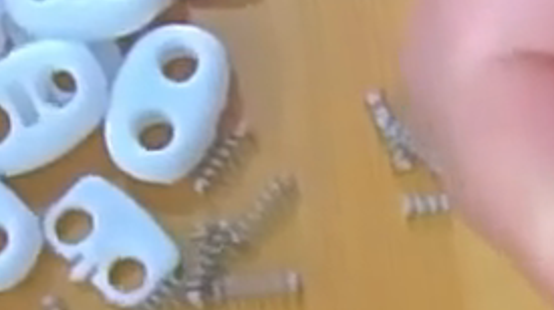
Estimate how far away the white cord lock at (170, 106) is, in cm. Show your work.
Edges: (167, 24), (167, 184)
Physical size ≈ 2.2 cm
Apparent size = 184 - 24 = 160 px
Focal length ≈ 1510 px
Depth = focal length * physical size / apparent size = 1510 * 2.2 / 160 = 20.8 cm
